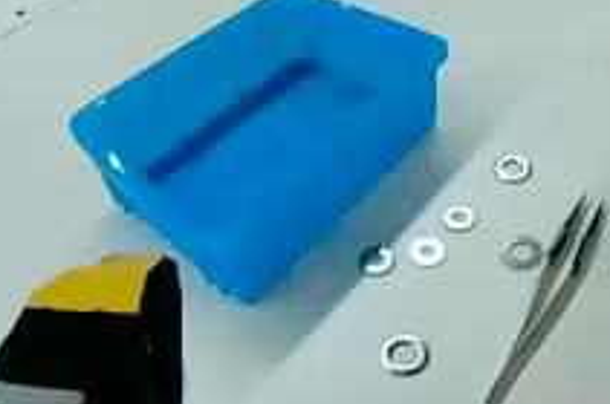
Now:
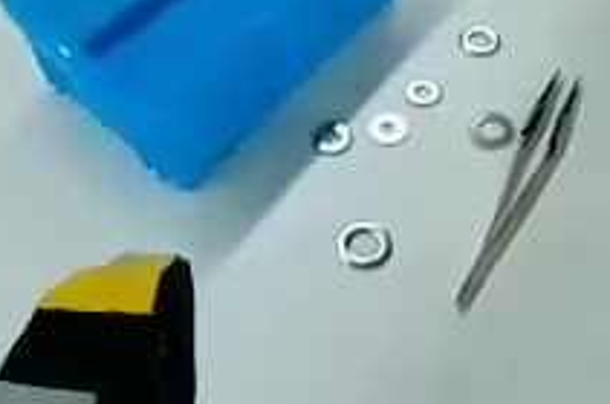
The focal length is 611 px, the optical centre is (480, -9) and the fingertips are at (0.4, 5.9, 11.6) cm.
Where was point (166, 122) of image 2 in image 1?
[227, 244]
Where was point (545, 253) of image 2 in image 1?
[572, 359]
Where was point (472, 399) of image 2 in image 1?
out of view
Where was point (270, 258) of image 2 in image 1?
[319, 365]
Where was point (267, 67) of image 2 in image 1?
[317, 195]
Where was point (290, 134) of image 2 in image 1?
[339, 256]
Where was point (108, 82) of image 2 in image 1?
[172, 206]
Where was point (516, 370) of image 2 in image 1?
out of view
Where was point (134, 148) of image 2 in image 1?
[198, 266]
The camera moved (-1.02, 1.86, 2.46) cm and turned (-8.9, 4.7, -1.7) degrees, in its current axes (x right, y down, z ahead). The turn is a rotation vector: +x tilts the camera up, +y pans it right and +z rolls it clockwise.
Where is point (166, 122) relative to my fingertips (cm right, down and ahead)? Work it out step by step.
Match in image 1: (227, 244)
Lens distortion: too large to triangulate
Estimated depth ≈ 17.6 cm
Right of the camera ≈ -10.2 cm
Down from the camera ≈ 4.3 cm
From the fingertips = (right, down, depth) - fingertips = (-10.2, 4.3, 17.6) - (0.4, 5.9, 11.6) = (-10.6, -1.6, 6.0) cm
If I closed now, would that point be between the fingertips? no
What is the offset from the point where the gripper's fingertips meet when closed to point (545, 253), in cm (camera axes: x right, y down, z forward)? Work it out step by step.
Match in image 1: (572, 359)
Lens distortion: too large to triangulate
Estimated depth ≈ 20.5 cm
Right of the camera ≈ 2.3 cm
Down from the camera ≈ 9.5 cm
From the fingertips = (right, down, depth) - fingertips = (2.3, 9.5, 20.5) - (0.4, 5.9, 11.6) = (1.9, 3.6, 8.9) cm
If I closed now, would that point be between the fingertips? no
